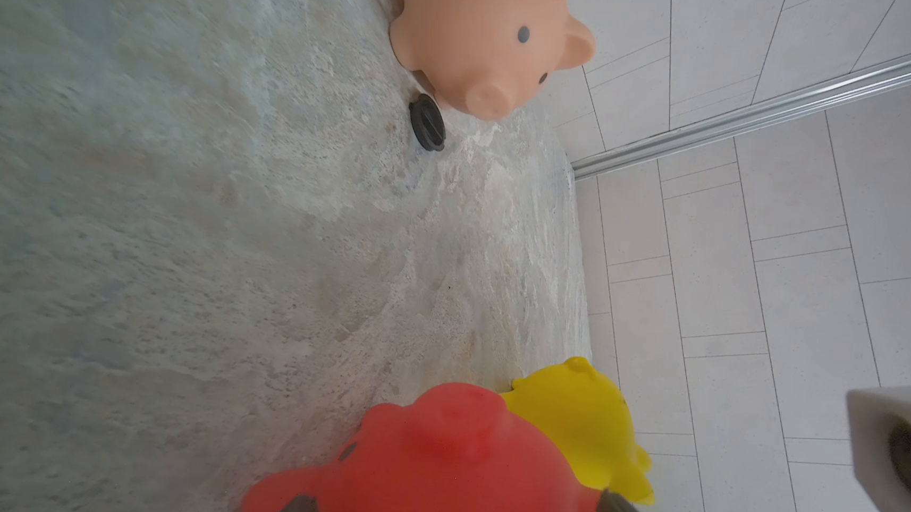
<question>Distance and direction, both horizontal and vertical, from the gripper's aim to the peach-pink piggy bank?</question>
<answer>The offset is 1 cm right and 13 cm up.</answer>
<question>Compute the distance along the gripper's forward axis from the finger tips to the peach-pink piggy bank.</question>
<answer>That'd be 17 cm.</answer>
